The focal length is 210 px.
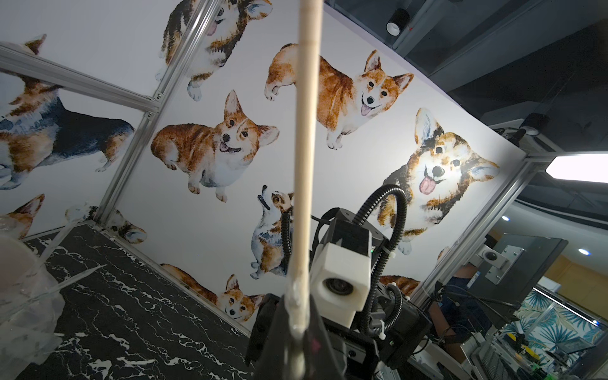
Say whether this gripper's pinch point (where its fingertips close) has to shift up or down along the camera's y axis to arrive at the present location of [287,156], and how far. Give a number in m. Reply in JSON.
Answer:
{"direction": "up", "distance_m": 0.139}

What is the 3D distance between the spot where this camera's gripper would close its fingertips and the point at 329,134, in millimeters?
621

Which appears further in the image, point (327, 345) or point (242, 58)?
point (242, 58)

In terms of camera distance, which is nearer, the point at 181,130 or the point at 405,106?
the point at 405,106

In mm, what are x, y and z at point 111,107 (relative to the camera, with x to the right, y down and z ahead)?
(-500, -198, 571)

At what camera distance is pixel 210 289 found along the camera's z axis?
0.755 meters

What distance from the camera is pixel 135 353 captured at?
47.4 cm

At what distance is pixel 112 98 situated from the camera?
541 mm

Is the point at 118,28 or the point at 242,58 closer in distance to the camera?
the point at 118,28

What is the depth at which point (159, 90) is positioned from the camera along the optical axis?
667mm

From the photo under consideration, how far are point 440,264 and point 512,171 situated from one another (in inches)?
13.03

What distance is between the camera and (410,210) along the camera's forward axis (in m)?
0.668

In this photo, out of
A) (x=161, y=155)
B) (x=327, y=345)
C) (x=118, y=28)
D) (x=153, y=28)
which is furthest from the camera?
(x=161, y=155)

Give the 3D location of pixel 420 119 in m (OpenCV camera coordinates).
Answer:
(0.374, -0.187, 0.644)

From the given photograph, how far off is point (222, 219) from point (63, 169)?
41.9 cm

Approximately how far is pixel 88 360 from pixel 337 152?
732mm

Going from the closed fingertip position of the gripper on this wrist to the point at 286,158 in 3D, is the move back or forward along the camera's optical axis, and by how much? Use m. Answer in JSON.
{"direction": "forward", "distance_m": 0.595}

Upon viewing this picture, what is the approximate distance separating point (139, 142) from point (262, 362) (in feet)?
2.727

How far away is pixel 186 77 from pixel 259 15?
0.291 meters

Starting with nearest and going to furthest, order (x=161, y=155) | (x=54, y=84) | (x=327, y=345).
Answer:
1. (x=327, y=345)
2. (x=54, y=84)
3. (x=161, y=155)

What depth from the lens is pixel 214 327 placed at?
0.643m

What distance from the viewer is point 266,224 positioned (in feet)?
2.351

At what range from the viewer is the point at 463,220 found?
65.3cm

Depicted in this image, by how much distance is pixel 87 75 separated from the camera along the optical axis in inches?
18.47

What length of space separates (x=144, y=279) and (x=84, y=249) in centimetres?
17.5

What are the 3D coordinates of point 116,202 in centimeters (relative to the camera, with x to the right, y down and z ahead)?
(-63.3, 5.4, 74.5)

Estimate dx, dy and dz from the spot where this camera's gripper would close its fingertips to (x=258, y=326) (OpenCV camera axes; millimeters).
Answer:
(-31, 56, 76)
